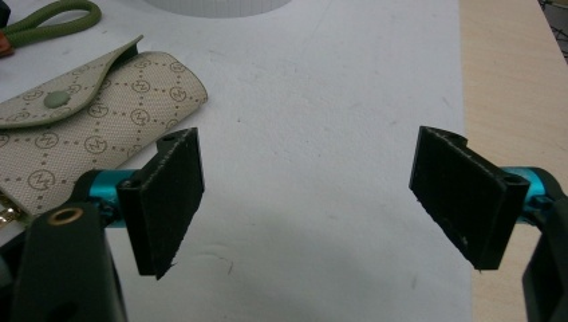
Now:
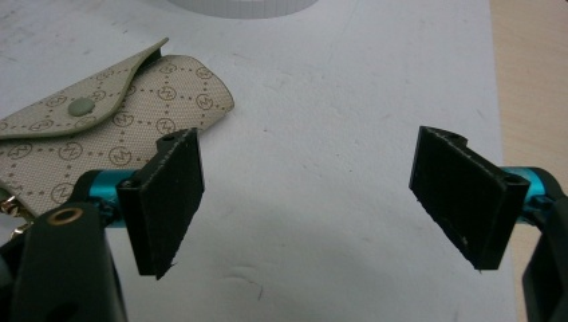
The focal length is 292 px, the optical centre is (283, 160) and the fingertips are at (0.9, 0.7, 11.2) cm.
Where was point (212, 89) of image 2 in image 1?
[185, 82]
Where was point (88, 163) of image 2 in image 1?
[64, 151]
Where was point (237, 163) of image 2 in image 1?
[211, 151]
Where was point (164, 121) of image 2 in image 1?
[138, 112]
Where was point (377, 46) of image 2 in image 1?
[348, 40]
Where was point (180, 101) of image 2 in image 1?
[153, 93]
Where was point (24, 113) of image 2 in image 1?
[2, 107]
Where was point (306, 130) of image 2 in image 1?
[277, 120]
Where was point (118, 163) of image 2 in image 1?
[93, 151]
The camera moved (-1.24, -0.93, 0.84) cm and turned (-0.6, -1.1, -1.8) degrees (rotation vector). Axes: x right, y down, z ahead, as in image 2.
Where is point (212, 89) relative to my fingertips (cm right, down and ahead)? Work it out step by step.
In image 1: (185, 82)
Lens distortion: small
Without the rotation = (185, 82) rotated by (0.6, 1.1, 1.8) degrees = (193, 76)
Parallax in x = 193 − 212 = -19 px
Pixels from centre = 193 − 283 = -90 px
Depth = (focal length × move right − pixels from centre × move ahead) / parallax = (292 × (-1.24) − (-90) × 0.84) / (-19) = (-362.08 − (-75.6)) / (-19) = -286.48 / (-19) = 15.1 cm
Right of the camera = (x − centre x) × depth / focal length = (212 − 283) × 15.1 / 292 = -3.7 cm
Down from the camera = (y − centre y) × depth / focal length = (89 − 160) × 15.1 / 292 = -3.7 cm
From the fingertips = (right, down, depth) − fingertips = (-3.7, -3.7, 15.1) − (0.9, 0.7, 11.2) = (-4.6, -4.4, 3.9) cm
Between the fingers? no
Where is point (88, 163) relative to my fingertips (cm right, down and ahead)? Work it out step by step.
In image 1: (64, 151)
Lens distortion: small
Without the rotation = (64, 151) rotated by (0.6, 1.1, 1.8) degrees = (73, 141)
Parallax in y = 141 − 163 = -22 px
Pixels from centre = 141 − 160 = -19 px
Depth = (focal length × move down − pixels from centre × move ahead) / parallax = (292 × (-0.93) − (-19) × 0.84) / (-22) = (-271.56 − (-15.96)) / (-22) = -255.6 / (-22) = 11.6 cm
Right of the camera = (x − centre x) × depth / focal length = (88 − 283) × 11.6 / 292 = -7.7 cm
Down from the camera = (y − centre y) × depth / focal length = (163 − 160) × 11.6 / 292 = 0.1 cm
From the fingertips = (right, down, depth) − fingertips = (-7.7, 0.1, 11.6) − (0.9, 0.7, 11.2) = (-8.6, -0.6, 0.4) cm
Between the fingers? no
